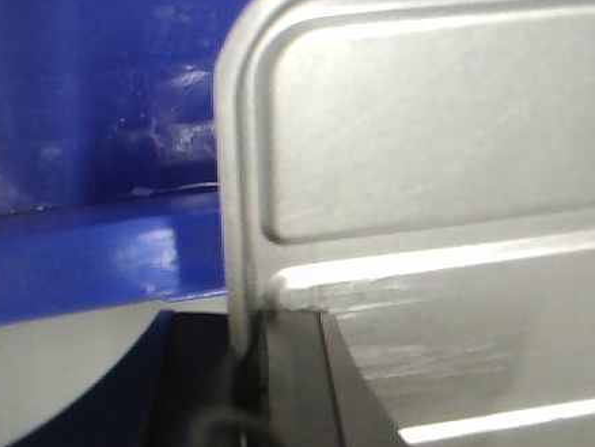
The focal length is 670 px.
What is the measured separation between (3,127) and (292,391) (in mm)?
265

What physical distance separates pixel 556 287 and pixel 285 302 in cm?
5.4

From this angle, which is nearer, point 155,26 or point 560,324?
point 560,324

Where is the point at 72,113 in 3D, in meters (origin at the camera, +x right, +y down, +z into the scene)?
(-0.106, -0.052, 0.309)

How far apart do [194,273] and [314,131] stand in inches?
2.17

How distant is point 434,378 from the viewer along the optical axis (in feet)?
0.450

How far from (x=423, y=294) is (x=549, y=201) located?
0.093 feet

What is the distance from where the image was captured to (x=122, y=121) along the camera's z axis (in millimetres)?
313

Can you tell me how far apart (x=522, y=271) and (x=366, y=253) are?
0.032 metres

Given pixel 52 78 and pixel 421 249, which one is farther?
pixel 52 78

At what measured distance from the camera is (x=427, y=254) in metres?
0.126

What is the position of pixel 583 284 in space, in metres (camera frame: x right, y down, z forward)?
(0.055, 0.012, 0.136)

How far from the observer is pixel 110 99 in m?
0.311

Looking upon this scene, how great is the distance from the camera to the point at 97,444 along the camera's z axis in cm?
7.1

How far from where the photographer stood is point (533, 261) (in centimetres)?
13.2

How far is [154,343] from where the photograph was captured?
0.101m

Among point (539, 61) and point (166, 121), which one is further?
point (166, 121)

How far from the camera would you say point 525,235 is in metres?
0.130

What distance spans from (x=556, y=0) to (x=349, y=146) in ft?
0.138

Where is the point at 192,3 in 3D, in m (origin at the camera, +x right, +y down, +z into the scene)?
(-0.050, -0.104, 0.314)

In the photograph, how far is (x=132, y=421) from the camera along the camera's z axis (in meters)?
0.077
